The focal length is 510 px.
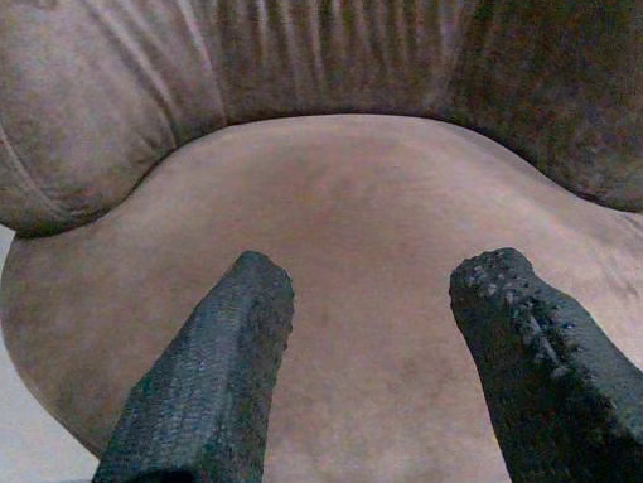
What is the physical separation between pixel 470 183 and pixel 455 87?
0.560 ft

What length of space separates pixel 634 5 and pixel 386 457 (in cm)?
53.2

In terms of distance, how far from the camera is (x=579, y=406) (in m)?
0.06

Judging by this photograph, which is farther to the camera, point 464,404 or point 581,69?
point 581,69

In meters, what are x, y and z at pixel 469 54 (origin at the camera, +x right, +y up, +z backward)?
(0.204, 0.256, -0.688)

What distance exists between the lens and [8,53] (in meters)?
0.49

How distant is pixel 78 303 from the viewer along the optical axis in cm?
52.6

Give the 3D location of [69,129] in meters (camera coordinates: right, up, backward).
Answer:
(-0.270, 0.120, -0.545)

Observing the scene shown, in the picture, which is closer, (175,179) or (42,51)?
(42,51)

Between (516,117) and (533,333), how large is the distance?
682 mm

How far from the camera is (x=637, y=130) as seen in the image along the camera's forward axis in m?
0.56

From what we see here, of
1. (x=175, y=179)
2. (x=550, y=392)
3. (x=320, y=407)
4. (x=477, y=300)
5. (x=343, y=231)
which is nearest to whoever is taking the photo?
(x=550, y=392)

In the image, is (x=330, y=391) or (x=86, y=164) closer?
(x=330, y=391)

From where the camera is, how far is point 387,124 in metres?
0.74

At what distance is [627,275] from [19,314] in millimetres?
668

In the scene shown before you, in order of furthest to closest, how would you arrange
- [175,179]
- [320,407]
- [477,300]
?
1. [175,179]
2. [320,407]
3. [477,300]

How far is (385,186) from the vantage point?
0.62m

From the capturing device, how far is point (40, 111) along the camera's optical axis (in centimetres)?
51.6

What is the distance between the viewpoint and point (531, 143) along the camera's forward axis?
0.68 meters

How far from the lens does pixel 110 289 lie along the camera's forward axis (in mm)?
530

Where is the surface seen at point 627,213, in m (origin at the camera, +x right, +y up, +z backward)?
(0.394, 0.036, -0.638)

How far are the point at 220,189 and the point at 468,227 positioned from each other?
0.989ft

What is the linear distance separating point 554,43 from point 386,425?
490 millimetres
